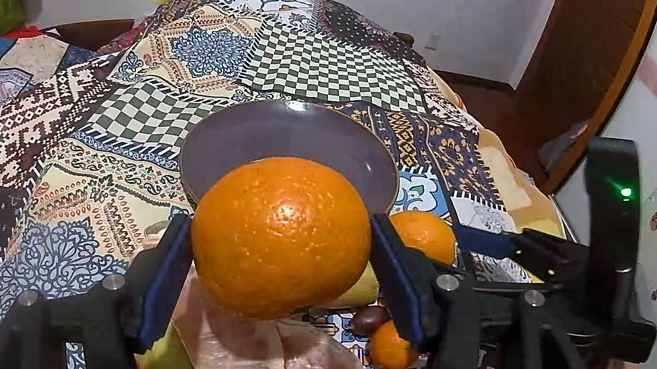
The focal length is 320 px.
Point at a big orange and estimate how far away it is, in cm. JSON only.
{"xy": [282, 227], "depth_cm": 9.6}
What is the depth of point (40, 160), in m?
0.232
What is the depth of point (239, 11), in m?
0.539
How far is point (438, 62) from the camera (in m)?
1.766
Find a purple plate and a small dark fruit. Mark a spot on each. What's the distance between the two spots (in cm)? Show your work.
Purple plate: at (243, 134), depth ≈ 31.5 cm
Small dark fruit: at (369, 318), depth ≈ 17.4 cm
Difference in the image plane ≈ 15.2 cm
Depth difference = 31.5 - 17.4 = 14.1 cm
Straight-line distance = sqrt(difference in the image plane^2 + depth difference^2) = sqrt(15.2^2 + 14.1^2) = 20.7 cm
